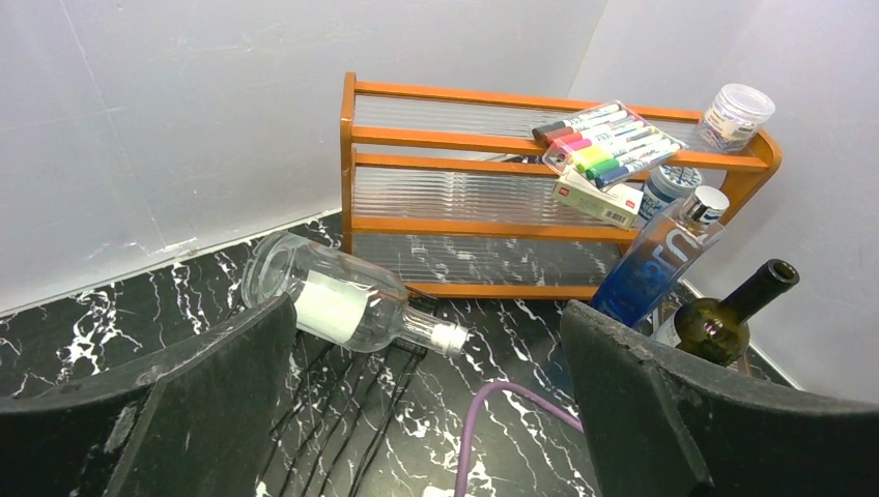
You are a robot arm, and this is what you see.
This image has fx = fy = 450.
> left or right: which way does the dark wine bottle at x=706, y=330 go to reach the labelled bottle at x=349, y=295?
Left.
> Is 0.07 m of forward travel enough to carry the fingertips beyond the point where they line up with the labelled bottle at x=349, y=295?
No.
